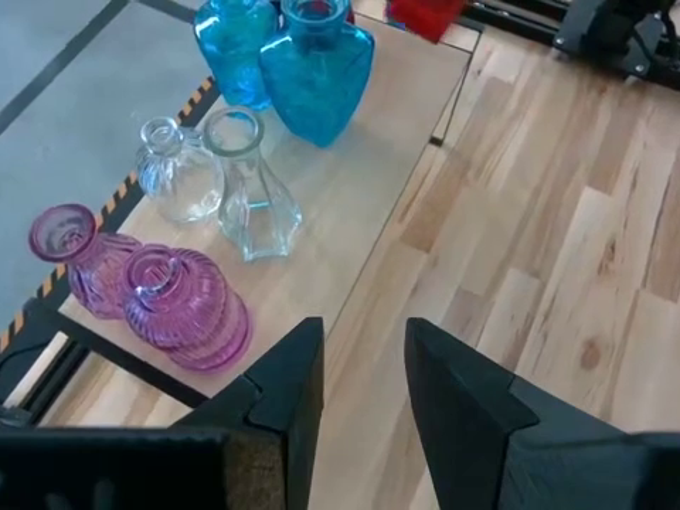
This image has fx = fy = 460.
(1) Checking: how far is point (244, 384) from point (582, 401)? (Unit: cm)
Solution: The distance is about 49.2 centimeters.
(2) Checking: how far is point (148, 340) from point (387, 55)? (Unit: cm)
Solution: The distance is about 35.1 centimeters.
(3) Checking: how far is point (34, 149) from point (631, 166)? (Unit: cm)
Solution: The distance is about 178.7 centimeters.
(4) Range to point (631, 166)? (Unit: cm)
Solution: The depth is 58.1 centimeters.
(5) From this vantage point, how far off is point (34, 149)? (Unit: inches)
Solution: 62.7 inches, roughly.
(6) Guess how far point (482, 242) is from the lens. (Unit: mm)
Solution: 537 millimeters.
